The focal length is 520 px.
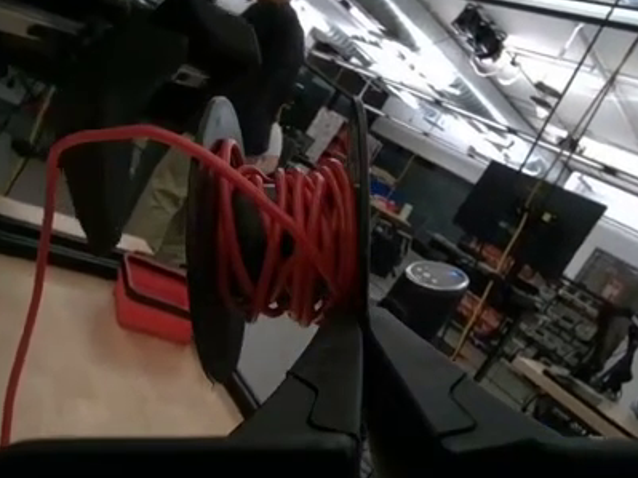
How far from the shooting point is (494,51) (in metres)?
4.630

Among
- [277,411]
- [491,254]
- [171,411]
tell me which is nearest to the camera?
[277,411]

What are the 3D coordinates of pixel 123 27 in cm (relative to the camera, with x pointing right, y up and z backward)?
(-6.7, 7.2, -17.6)

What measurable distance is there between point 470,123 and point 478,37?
0.820 m

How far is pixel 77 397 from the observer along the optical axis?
0.463 metres

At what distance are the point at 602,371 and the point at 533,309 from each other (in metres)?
0.465

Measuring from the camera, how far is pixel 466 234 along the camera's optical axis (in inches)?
109.50

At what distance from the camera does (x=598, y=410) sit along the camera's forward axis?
2025 mm

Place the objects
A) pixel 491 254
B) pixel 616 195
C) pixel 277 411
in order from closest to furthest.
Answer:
pixel 277 411
pixel 491 254
pixel 616 195

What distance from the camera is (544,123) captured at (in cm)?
486.6

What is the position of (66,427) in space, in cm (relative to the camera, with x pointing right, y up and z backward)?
(-21.0, -15.7, -42.3)

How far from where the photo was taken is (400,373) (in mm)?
72

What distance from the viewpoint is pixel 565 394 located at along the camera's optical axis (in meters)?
2.041

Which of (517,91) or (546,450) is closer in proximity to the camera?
(546,450)

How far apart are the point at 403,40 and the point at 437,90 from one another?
1.972 feet

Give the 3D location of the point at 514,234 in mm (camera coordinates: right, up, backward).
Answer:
(936, 22, -2503)

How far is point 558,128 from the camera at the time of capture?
15.983 feet

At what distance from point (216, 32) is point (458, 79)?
17.418 ft

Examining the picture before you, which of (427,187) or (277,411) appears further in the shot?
(427,187)

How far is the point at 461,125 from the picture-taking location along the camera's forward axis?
5.084 m

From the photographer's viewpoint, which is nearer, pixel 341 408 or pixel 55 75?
pixel 341 408

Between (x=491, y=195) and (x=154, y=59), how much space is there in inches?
105.74

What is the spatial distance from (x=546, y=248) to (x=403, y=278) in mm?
1657
